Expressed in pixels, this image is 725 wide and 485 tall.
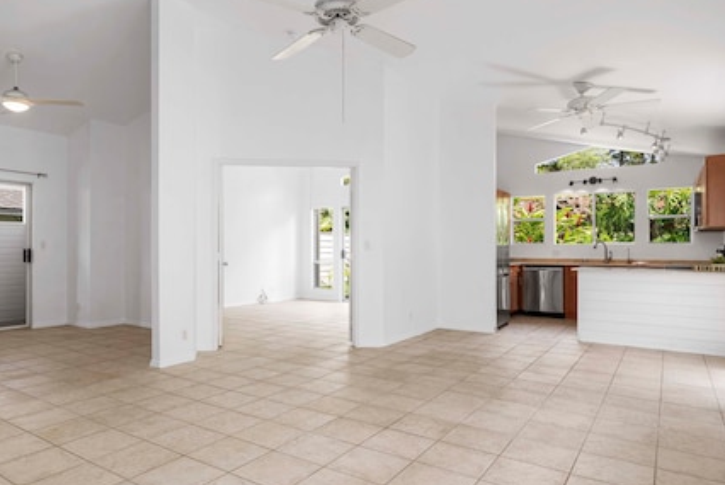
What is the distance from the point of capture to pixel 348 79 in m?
5.94

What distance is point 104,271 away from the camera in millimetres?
7172

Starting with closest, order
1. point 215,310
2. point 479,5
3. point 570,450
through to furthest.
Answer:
point 570,450
point 479,5
point 215,310

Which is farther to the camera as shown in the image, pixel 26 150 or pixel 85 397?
pixel 26 150

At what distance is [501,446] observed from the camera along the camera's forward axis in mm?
3017

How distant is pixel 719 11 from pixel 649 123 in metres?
3.72

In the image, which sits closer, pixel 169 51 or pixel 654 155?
pixel 169 51

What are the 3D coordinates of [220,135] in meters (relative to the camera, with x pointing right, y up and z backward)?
(-1.61, 1.20, -5.49)

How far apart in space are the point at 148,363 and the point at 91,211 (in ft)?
10.9

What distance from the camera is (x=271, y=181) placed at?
34.9 feet

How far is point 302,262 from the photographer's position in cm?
1130

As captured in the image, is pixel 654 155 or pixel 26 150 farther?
pixel 654 155

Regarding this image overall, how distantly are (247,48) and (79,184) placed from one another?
3.61m

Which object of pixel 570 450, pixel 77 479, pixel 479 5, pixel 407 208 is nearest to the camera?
pixel 77 479

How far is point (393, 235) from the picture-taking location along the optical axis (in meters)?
6.24

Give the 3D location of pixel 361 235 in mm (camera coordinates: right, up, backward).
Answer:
(-37, 74, -5932)

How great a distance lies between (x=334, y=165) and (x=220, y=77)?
1.63 m

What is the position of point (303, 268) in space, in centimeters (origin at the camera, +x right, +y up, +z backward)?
(-138, -59, -1129)

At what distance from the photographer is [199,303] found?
209 inches

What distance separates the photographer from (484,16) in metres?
4.52

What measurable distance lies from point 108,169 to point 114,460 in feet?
18.8

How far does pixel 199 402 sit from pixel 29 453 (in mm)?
1207

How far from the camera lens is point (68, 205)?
729cm
